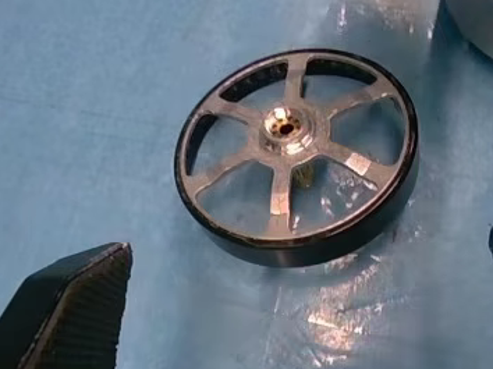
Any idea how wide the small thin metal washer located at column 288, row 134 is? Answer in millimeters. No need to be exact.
To grasp the small thin metal washer located at column 288, row 134, the gripper must open about 80mm.
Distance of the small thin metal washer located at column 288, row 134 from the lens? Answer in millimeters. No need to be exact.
The small thin metal washer located at column 288, row 134 appears at a camera distance of 179mm.
